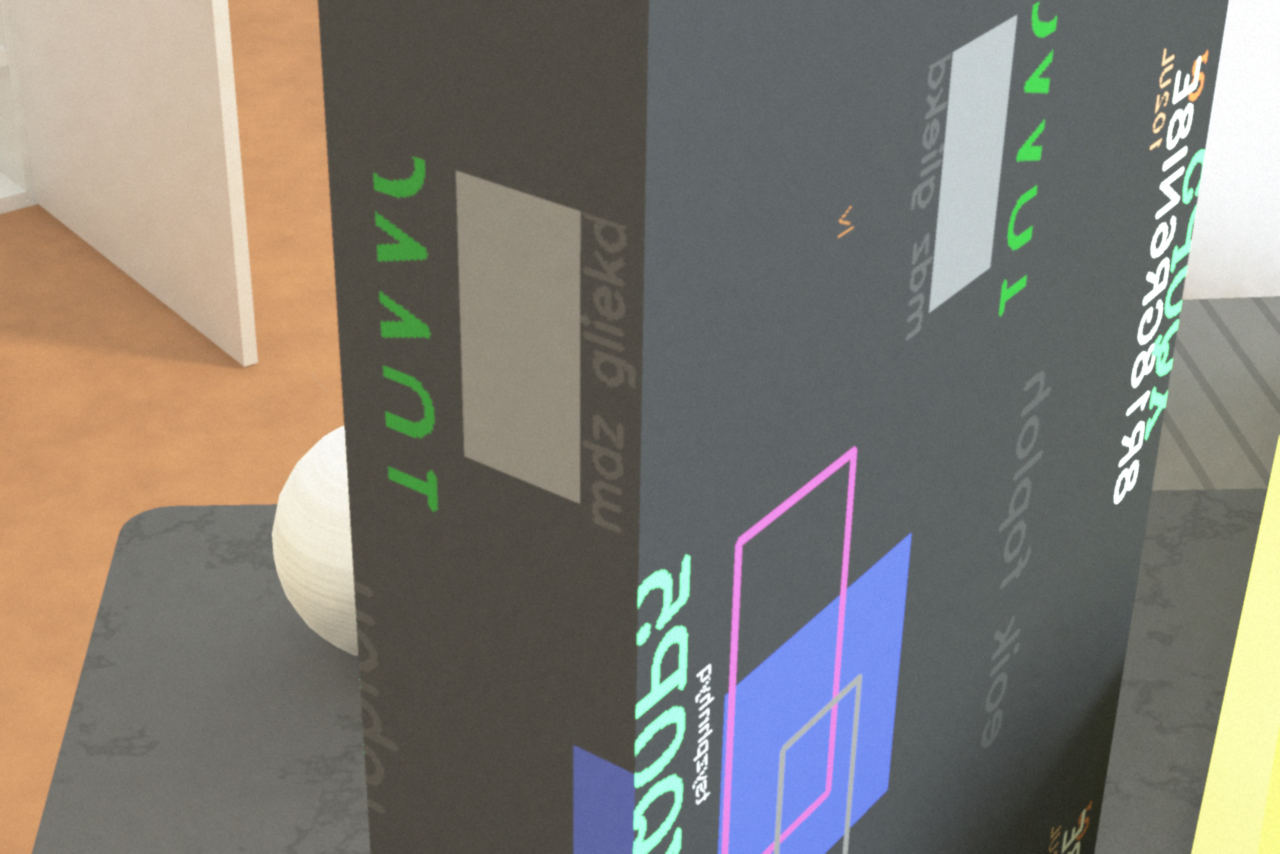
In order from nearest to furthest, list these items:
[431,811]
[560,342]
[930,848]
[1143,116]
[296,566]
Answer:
[560,342], [431,811], [1143,116], [930,848], [296,566]

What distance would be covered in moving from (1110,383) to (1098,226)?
4.4cm

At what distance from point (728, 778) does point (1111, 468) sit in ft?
0.467

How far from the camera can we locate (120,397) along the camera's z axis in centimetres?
194.3

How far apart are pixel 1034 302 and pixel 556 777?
126mm

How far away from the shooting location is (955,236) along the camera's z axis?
353 mm

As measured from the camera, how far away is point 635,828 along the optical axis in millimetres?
326

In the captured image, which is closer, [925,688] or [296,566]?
[925,688]

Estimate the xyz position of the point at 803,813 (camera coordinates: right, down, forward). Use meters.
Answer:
(0.028, 0.066, 0.376)

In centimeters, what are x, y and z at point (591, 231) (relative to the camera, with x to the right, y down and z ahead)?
(-0.6, -2.5, 28.1)

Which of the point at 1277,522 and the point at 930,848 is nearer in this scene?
the point at 930,848

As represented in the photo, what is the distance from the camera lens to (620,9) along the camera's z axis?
26.3 centimetres

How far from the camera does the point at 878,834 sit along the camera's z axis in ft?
1.341

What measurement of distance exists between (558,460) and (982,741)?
16.9 centimetres

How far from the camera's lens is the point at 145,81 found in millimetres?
1969

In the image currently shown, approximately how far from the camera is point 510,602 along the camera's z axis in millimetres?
321

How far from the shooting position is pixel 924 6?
319 millimetres

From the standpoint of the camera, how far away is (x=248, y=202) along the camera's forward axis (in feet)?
7.536

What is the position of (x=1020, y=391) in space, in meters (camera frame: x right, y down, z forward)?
(0.069, -0.006, 0.397)

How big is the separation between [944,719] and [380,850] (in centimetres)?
11.4

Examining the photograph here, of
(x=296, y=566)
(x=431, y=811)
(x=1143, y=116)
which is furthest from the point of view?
(x=296, y=566)

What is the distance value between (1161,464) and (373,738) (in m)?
0.405
